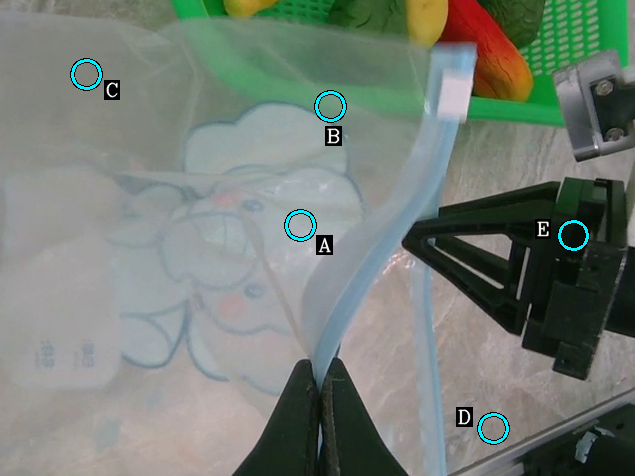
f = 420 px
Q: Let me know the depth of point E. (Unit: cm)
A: Around 18.0 cm.
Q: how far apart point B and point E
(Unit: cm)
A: Around 20.3 cm.
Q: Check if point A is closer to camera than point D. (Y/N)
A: Y.
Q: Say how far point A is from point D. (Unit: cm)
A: Around 29.1 cm.
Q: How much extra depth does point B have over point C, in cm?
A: Around 5.8 cm.
